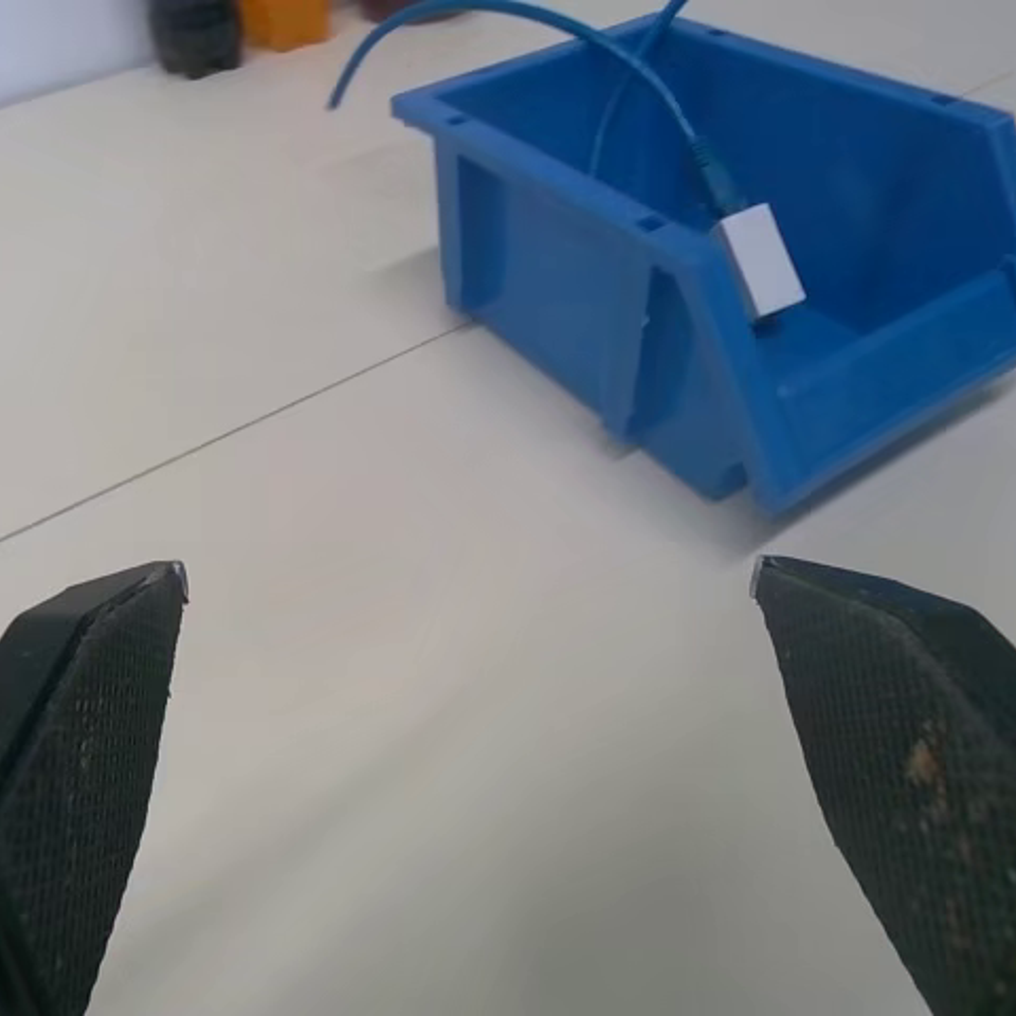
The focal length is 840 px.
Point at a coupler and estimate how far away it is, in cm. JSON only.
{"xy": [763, 259], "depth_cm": 28.2}
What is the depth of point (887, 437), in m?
0.223
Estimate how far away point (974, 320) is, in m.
0.232
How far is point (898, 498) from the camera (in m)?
0.239
